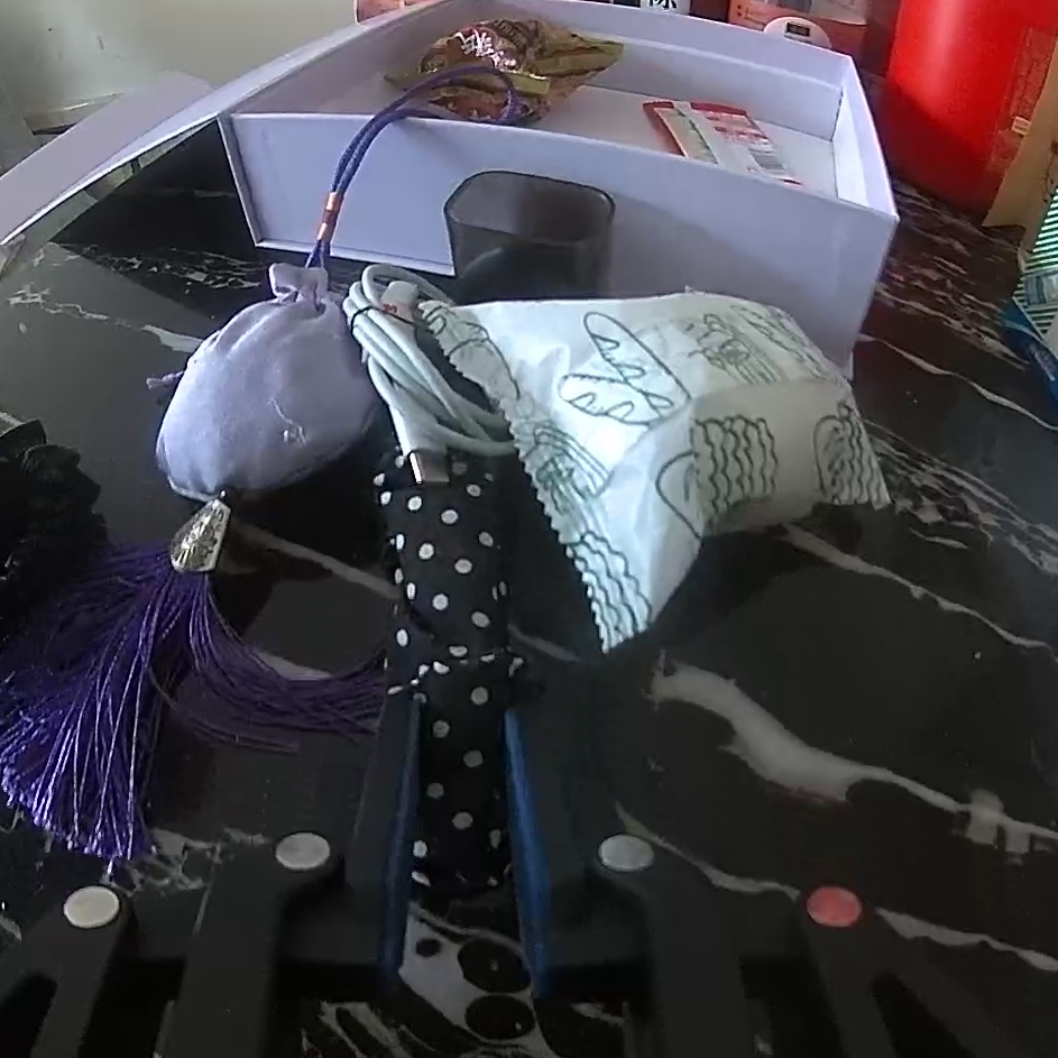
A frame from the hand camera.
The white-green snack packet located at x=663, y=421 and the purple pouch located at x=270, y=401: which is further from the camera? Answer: The purple pouch
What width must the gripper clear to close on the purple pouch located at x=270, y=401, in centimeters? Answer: Around 5.8 cm
